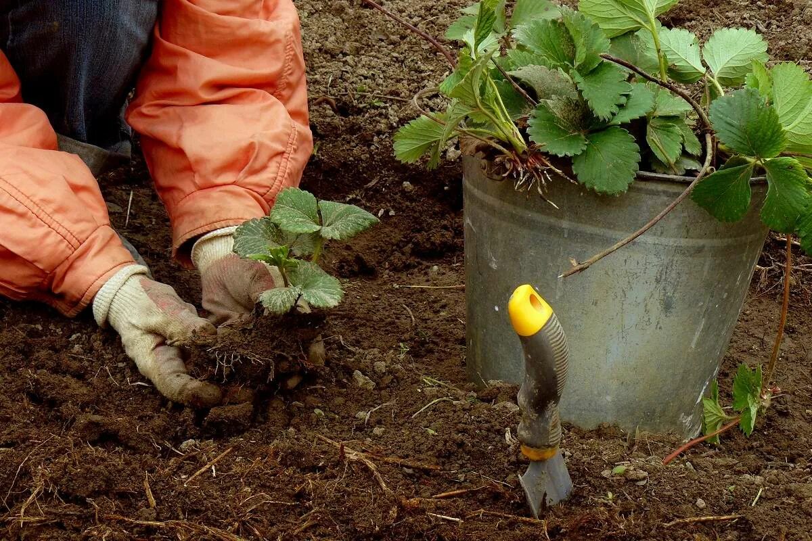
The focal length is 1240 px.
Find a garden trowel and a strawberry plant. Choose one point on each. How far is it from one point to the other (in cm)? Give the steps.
Garden trowel: at (540, 398), depth ≈ 108.8 cm
Strawberry plant: at (299, 247), depth ≈ 129.0 cm
Difference across the image ≈ 26.8 cm
Depth difference = 129.0 - 108.8 = 20.2 cm
Distance = sqrt(difference across the image^2 + depth difference^2) = sqrt(26.8^2 + 20.2^2) = 33.6 cm
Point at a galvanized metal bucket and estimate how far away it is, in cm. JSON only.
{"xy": [614, 300], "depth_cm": 126.4}
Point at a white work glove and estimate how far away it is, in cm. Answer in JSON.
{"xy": [155, 333], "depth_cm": 134.8}
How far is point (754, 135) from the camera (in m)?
1.169
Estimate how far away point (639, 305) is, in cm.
126.4
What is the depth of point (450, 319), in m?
1.634
